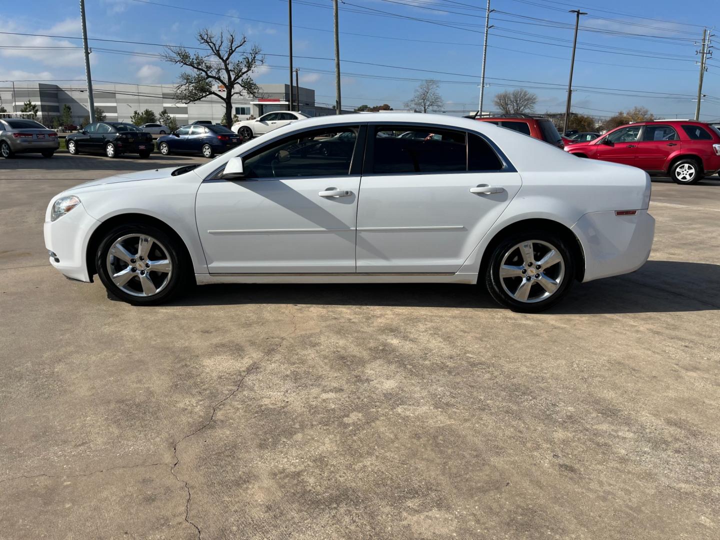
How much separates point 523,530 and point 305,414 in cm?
130

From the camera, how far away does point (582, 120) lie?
257 ft

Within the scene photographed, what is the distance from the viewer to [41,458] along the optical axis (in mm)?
2723

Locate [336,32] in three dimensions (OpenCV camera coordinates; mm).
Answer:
(-1239, -12674, 30297)

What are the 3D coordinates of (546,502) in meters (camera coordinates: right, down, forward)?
(0.79, 0.99, 2.41)

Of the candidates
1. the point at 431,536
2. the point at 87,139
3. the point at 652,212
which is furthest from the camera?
the point at 87,139

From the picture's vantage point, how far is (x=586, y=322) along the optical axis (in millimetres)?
4582

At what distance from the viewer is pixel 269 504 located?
241 cm

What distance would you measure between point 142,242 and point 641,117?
84.5m

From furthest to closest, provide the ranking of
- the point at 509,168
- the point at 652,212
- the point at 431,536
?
the point at 652,212, the point at 509,168, the point at 431,536

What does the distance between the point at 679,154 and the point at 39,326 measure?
53.4ft

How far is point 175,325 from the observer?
4.48 m

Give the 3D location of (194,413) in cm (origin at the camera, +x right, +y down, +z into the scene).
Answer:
(-91, 79, 314)

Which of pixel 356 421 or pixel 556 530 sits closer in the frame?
pixel 556 530

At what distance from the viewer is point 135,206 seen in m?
4.64

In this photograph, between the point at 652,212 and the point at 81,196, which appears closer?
the point at 81,196

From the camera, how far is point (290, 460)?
270 centimetres

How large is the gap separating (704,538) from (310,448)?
170 cm

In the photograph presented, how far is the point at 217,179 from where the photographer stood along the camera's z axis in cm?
464

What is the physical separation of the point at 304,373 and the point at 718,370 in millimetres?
2685

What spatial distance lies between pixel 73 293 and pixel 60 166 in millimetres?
15841

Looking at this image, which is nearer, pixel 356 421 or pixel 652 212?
pixel 356 421

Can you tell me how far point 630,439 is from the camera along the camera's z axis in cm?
289
